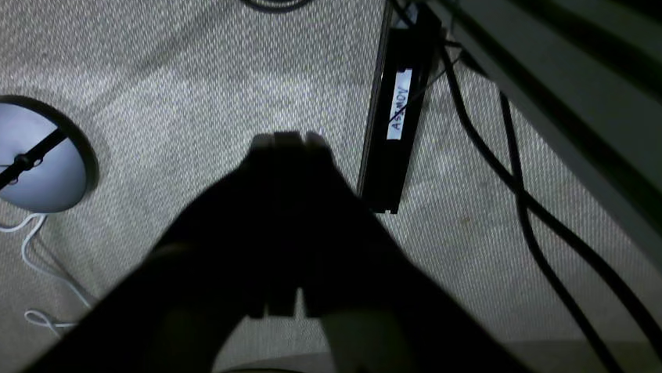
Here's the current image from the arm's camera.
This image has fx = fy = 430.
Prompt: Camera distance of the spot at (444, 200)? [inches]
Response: About 27.7 inches.

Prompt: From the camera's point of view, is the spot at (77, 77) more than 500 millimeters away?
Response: Yes.

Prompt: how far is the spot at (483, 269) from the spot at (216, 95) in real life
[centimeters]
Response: About 55.3 centimeters.

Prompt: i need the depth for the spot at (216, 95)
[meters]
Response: About 0.614 meters.

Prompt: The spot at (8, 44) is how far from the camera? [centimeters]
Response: About 57.2 centimeters.

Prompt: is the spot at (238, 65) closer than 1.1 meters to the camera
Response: Yes.

